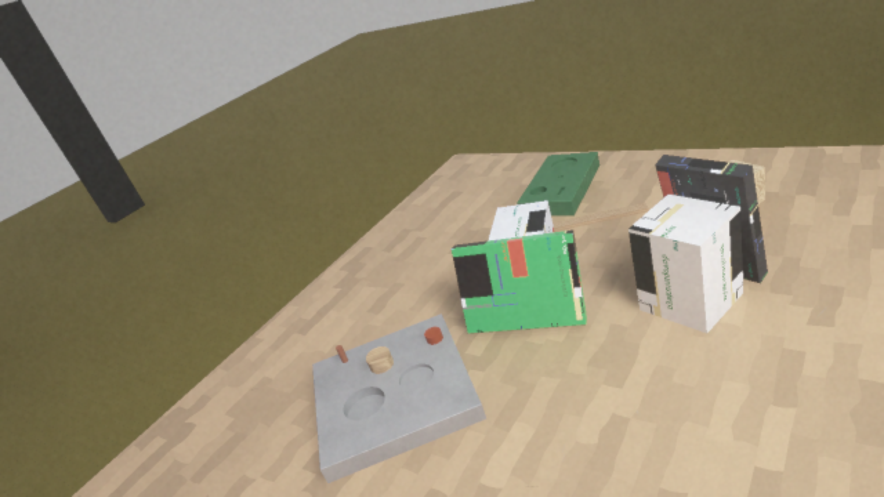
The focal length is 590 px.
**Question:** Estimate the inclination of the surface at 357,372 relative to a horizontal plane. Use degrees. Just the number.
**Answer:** 0

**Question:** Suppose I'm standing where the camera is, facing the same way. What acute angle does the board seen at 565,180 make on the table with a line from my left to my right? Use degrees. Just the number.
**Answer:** 64

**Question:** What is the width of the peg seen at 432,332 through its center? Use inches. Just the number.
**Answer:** 0.6

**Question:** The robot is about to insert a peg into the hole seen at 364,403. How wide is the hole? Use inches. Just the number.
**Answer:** 1.4

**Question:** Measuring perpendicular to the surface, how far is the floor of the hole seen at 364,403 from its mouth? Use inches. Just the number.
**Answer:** 0.4

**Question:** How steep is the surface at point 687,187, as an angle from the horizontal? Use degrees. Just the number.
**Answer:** 79

